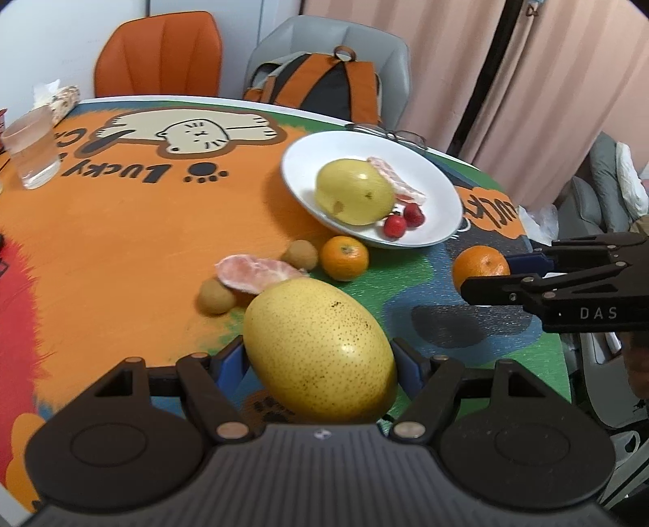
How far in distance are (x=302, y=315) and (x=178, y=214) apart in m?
0.228

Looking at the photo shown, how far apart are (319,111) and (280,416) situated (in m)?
0.664

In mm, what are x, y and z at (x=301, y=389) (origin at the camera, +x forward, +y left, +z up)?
(109, 7, -46)

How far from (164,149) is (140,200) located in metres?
0.111

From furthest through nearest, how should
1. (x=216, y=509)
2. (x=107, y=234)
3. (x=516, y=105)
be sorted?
(x=516, y=105) → (x=107, y=234) → (x=216, y=509)

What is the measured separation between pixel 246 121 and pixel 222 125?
0.041 metres

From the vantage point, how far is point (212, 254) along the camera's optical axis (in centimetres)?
25.9

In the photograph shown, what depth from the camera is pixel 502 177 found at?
152.6cm

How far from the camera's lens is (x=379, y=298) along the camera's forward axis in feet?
0.862

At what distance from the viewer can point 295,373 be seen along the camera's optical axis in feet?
0.361

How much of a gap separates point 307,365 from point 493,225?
0.377 metres

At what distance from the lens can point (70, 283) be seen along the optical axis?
20.9 centimetres

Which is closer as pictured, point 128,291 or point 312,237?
point 128,291

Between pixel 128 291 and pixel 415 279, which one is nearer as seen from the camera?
pixel 128 291

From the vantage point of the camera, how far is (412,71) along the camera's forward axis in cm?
120.1

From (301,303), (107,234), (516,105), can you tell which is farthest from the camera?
(516,105)

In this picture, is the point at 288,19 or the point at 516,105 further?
the point at 516,105

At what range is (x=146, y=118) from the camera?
1.342 feet

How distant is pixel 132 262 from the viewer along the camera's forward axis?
237mm

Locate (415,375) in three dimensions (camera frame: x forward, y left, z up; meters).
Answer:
(0.107, -0.036, -0.041)

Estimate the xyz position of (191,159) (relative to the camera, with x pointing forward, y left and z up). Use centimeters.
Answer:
(34.4, 16.7, 14.2)

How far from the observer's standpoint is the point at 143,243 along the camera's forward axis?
0.252 m

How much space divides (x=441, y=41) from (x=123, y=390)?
5.294 ft
